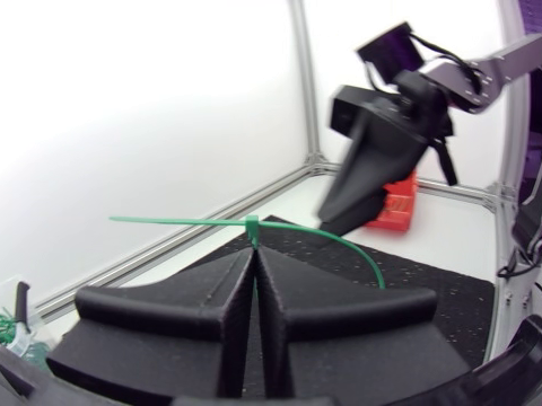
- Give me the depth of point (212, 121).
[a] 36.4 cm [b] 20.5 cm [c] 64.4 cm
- [c]
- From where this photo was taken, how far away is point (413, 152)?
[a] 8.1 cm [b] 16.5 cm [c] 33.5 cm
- [b]
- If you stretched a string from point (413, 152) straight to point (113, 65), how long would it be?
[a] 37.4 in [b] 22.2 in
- [b]
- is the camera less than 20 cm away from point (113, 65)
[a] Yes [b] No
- [b]
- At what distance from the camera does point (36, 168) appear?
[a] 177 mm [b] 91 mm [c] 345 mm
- [c]
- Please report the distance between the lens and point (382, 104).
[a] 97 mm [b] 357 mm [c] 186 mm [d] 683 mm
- [c]
